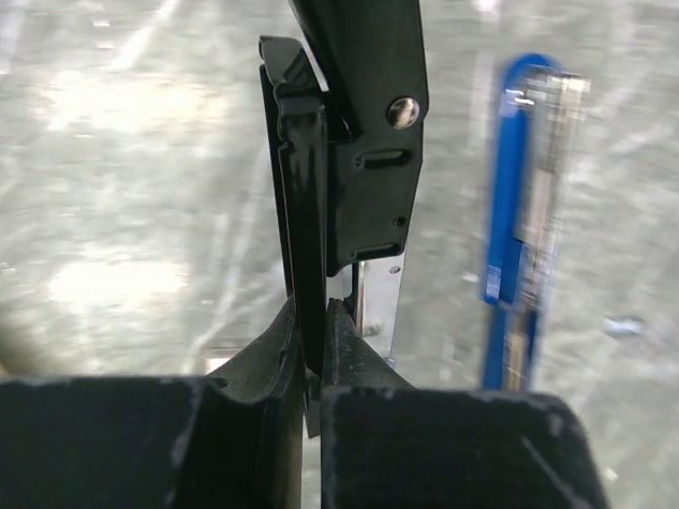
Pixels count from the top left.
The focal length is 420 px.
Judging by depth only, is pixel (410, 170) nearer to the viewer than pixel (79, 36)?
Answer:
yes
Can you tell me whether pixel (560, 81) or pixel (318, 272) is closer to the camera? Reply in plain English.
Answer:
That's pixel (318, 272).
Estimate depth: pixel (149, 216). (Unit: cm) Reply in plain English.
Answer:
Depth: 21.9cm.
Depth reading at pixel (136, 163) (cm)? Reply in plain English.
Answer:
The depth is 21.1cm.
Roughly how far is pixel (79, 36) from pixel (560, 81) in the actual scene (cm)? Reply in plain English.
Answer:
About 24.3cm.
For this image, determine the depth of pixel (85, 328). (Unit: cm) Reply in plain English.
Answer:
Somewhere near 22.6cm.
